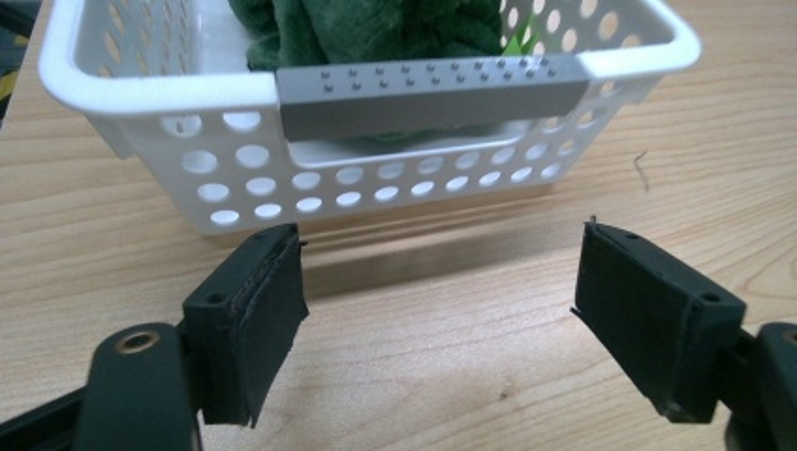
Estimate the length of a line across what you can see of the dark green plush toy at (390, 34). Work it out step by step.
Real size ≈ 12.1 cm
Endpoints: (254, 34), (499, 34)
Apparent size = 499 - 254 = 245 px
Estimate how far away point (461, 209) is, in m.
0.173
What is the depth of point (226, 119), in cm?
9.8
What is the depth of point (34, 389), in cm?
11.9
